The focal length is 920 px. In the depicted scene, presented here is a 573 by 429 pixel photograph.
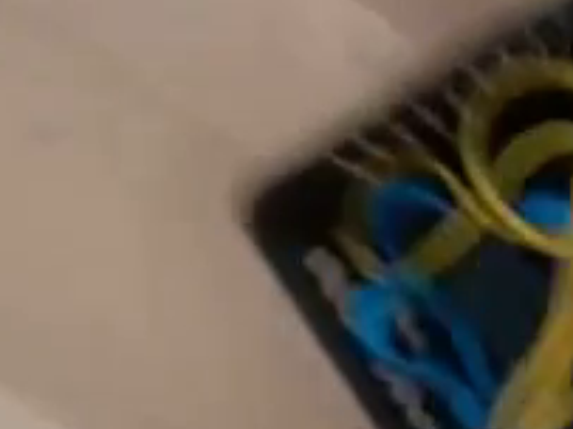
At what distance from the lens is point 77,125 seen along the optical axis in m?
0.254

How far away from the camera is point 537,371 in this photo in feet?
0.652

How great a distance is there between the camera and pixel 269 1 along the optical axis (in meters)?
0.240

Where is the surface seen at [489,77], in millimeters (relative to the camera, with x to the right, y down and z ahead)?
(42, -28, 189)

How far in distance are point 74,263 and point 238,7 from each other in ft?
0.267

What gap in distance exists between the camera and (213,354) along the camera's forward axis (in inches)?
10.00

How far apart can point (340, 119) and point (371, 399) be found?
7.9 centimetres

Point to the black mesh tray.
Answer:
[376, 170]

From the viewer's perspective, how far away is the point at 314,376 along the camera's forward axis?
0.816ft

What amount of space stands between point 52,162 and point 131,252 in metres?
0.031

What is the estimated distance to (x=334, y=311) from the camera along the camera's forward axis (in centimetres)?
19.5

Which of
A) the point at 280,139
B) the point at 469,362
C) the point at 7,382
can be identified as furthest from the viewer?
the point at 7,382

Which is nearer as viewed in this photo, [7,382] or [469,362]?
[469,362]

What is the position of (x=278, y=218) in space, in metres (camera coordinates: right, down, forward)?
(-0.001, 0.001, 0.194)

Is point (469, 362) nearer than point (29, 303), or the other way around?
point (469, 362)

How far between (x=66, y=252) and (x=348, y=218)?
3.72 inches

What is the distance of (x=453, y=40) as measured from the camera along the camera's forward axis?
23.1 cm

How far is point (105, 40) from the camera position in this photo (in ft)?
0.818
